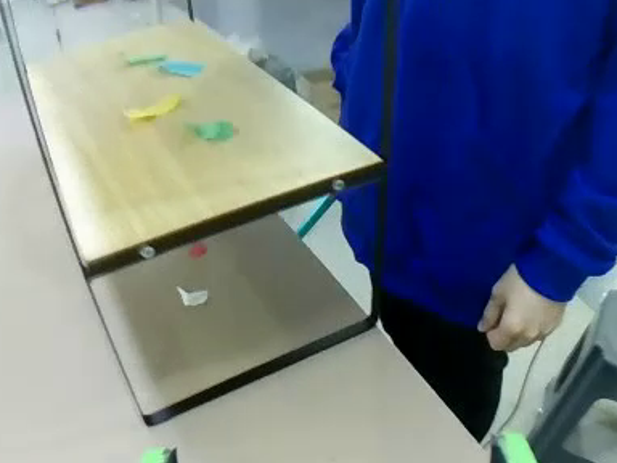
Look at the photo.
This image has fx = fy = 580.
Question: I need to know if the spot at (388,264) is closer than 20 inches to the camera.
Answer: no

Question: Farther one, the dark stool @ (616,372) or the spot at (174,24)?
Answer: the dark stool @ (616,372)

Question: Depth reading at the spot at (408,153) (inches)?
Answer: 24 inches

